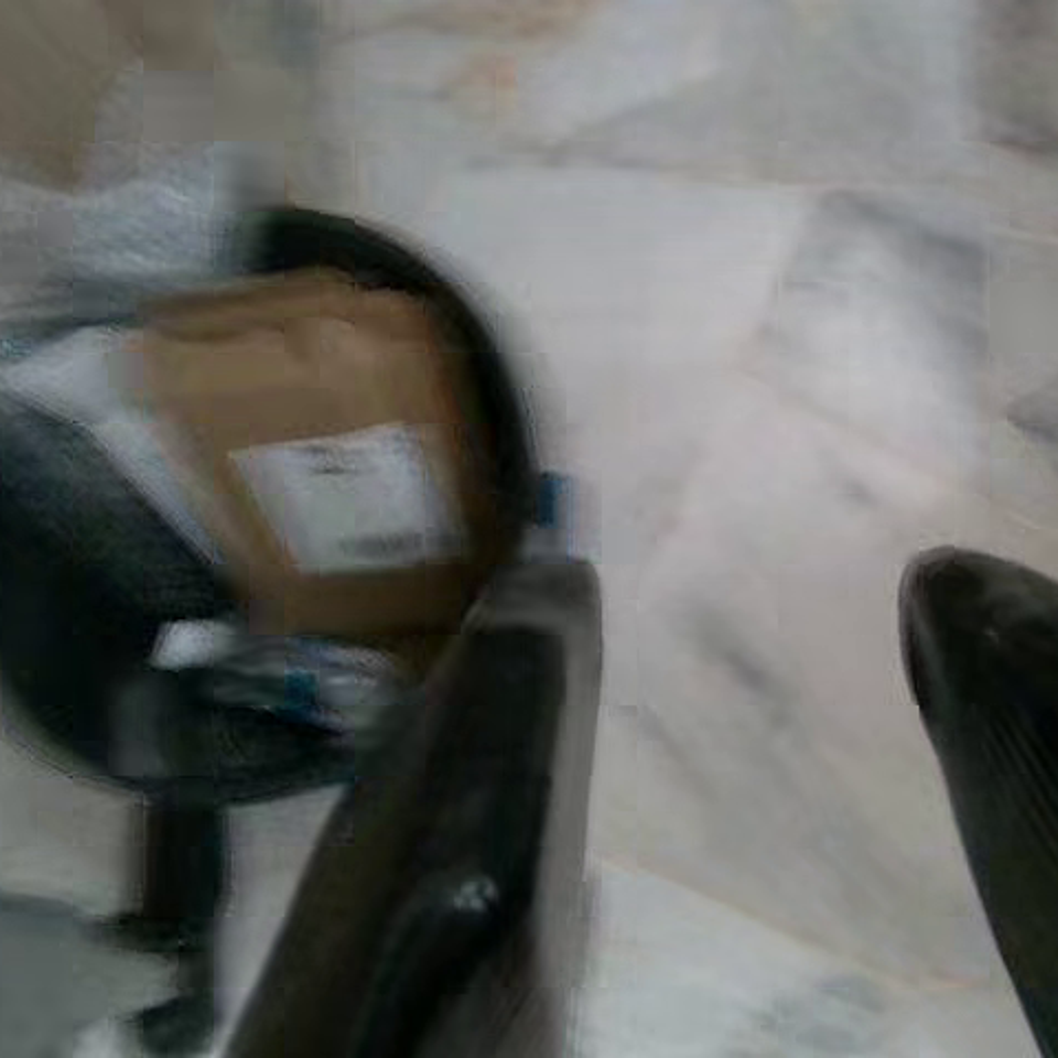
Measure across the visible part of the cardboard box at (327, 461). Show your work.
True size ≈ 14.2 cm
Opposite edges: (215, 491), (475, 423)
Size in the image = √((475 − 215)² + (491 − 423)²) = 269 px
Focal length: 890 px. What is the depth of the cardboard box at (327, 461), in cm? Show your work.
Depth = focal length × true size ÷ size in the image = 890 × 14.2 ÷ 269 = 47.0 cm
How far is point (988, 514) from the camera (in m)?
0.68
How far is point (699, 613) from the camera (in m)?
0.66
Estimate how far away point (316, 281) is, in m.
0.41
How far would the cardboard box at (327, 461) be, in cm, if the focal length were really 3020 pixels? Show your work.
Depth = focal length × true size ÷ size in the image = 3020 × 14.2 ÷ 269 = 159.4 cm
